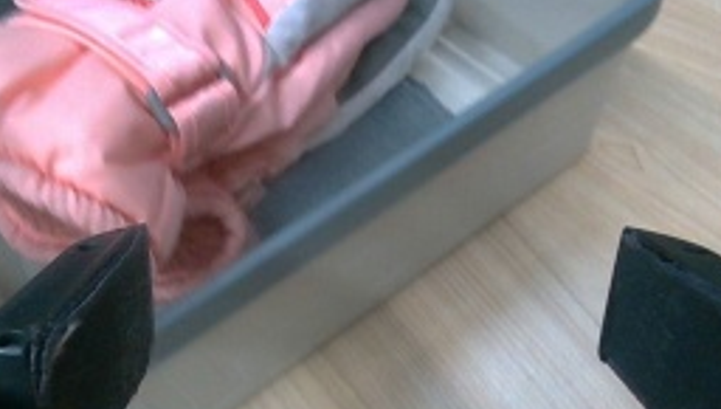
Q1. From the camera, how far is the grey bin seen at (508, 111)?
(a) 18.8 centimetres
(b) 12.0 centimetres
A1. a

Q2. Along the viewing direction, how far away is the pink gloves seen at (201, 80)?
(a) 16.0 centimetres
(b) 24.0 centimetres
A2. a

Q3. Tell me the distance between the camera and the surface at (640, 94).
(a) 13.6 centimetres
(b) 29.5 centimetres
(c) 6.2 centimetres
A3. b

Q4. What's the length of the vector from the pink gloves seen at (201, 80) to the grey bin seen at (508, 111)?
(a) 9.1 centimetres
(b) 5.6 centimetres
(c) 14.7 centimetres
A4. a

